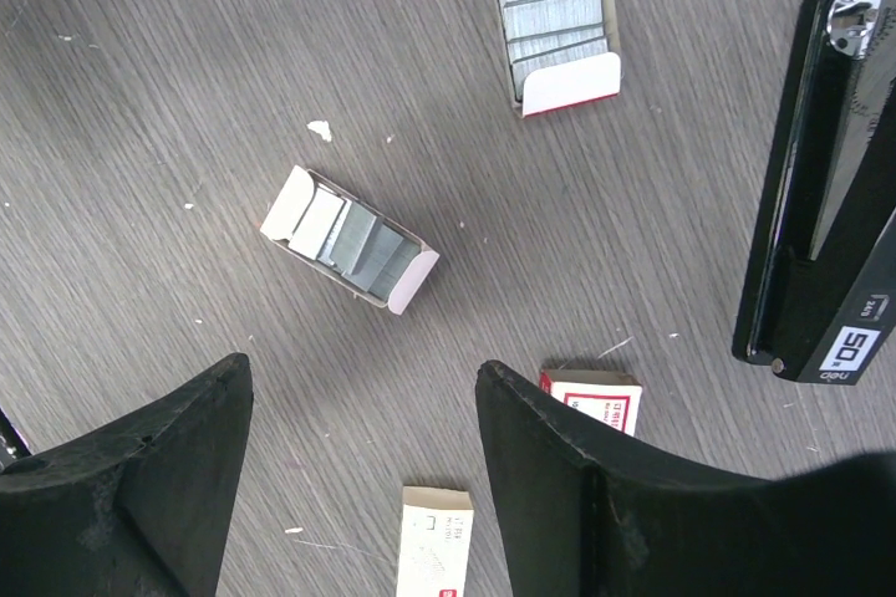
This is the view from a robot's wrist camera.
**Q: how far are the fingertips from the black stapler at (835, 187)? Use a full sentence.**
The gap between the jaw tips and the black stapler at (835, 187) is about 7.1 inches.

